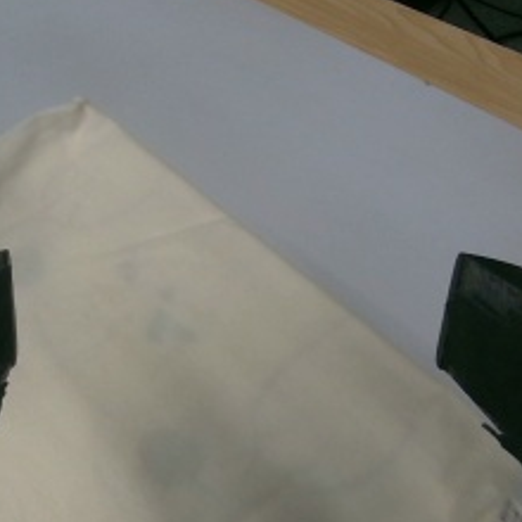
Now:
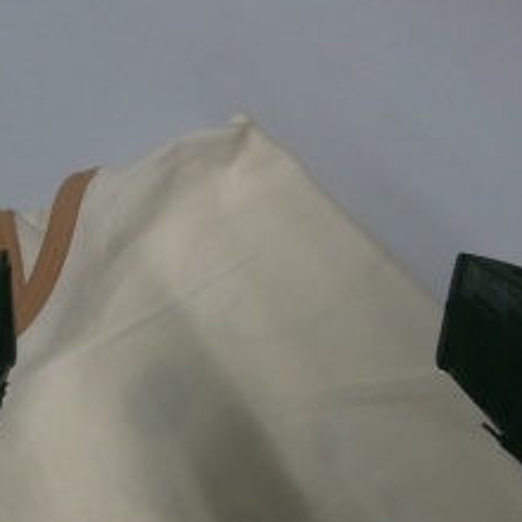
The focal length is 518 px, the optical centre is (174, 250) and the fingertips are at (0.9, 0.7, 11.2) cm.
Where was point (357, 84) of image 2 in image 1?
[160, 74]
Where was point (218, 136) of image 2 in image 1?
[65, 112]
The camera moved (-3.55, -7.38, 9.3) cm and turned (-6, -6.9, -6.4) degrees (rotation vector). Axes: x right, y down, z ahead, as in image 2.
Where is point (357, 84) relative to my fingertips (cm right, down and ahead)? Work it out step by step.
Match in image 1: (160, 74)
Lens distortion: small
With the camera's turn undone = (160, 74) rotated by (6, 6.9, 6.4) degrees = (247, 13)
Parallax in x = 247 − 357 = -110 px
Pixels from centre = 247 − 174 = 73 px
Depth = (focal length × move right − pixels from centre × move ahead) ÷ parallax = (518 × (-3.55) − 73 × 9.3) ÷ (-110) = (-1838.9 − 678.9) ÷ (-110) = -2517.8 ÷ (-110) = 22.9 cm
Right of the camera = (x − centre x) × depth ÷ focal length = (357 − 174) × 22.9 ÷ 518 = 8.1 cm
Down from the camera = (y − centre y) × depth ÷ focal length = (84 − 250) × 22.9 ÷ 518 = -7.3 cm
Offset = (right, down, depth) − fingertips = (8.1, -7.3, 22.9) − (0.9, 0.7, 11.2) = (7.2, -8.0, 11.7) cm
Would the fingertips close on that exact spot? no
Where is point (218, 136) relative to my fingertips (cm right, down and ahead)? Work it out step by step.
Match in image 1: (65, 112)
Lens distortion: small
With the camera's turn undone = (65, 112) rotated by (6, 6.9, 6.4) degrees = (145, 47)
Parallax in y = 47 − 136 = -89 px
Pixels from centre = 47 − 250 = -203 px
Depth = (focal length × move down − pixels from centre × move ahead) ÷ parallax = (518 × (-7.38) − (-203) × 9.3) ÷ (-89) = (-3822.84 − (-1887.9)) ÷ (-89) = -1934.94 ÷ (-89) = 21.7 cm
Right of the camera = (x − centre x) × depth ÷ focal length = (218 − 174) × 21.7 ÷ 518 = 1.8 cm
Down from the camera = (y − centre y) × depth ÷ focal length = (136 − 250) × 21.7 ÷ 518 = -4.8 cm
Offset = (right, down, depth) − fingertips = (1.8, -4.8, 21.7) − (0.9, 0.7, 11.2) = (0.9, -5.5, 10.5) cm
Would the fingertips close on that exact spot? no
